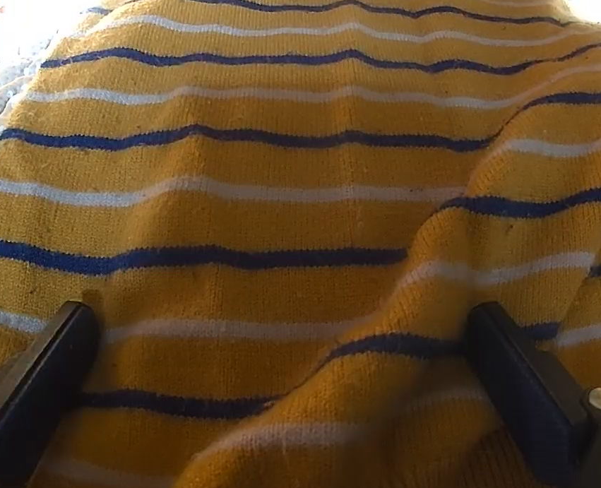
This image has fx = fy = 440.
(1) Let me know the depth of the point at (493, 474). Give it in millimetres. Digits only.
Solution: 88
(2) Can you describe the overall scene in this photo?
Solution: A mustard-yellow knitted fabric with wavy dark blue and pale grey stripes fills most of the view, with a raised fold running along the right side. Two black gripper fingers reach in from the lower left and lower right. Bright light washes out the top corners.
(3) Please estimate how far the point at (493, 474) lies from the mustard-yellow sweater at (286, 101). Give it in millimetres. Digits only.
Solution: 130
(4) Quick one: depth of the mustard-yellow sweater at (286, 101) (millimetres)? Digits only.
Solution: 142
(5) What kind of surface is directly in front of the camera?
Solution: Striped knitted fabric
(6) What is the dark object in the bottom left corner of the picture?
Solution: A black gripper finger
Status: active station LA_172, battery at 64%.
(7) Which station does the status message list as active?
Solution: The active station is LA_172.
